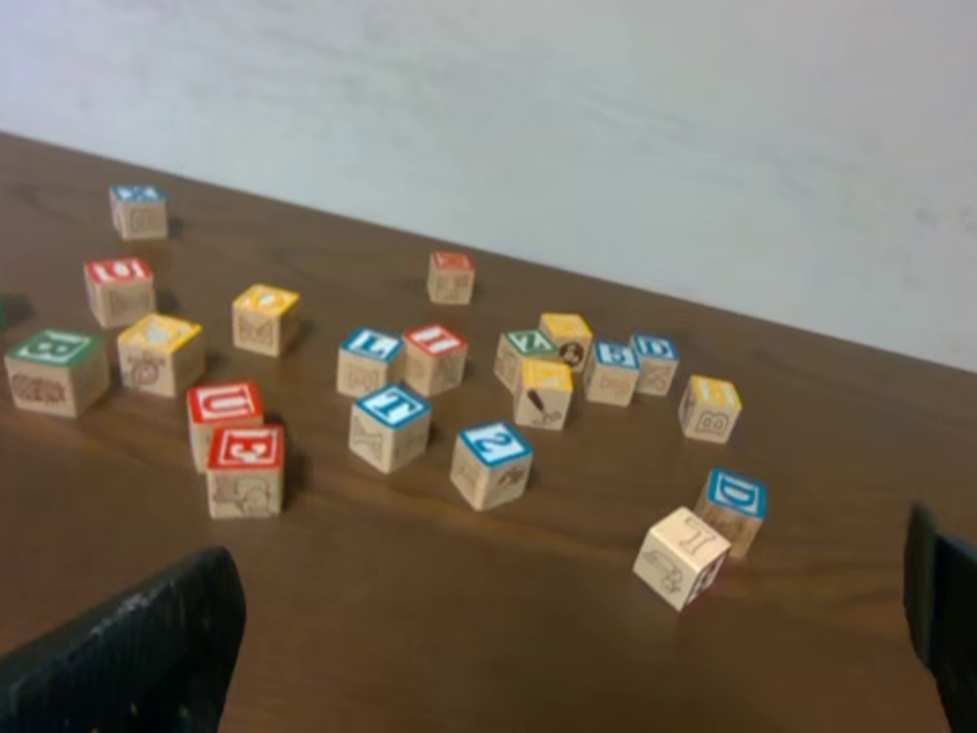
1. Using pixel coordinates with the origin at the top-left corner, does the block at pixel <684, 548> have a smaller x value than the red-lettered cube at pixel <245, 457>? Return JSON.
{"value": "no"}
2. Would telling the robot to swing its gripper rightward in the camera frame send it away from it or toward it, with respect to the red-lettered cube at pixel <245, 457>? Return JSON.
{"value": "away from it"}
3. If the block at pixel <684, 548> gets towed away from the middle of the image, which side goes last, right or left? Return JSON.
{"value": "left"}
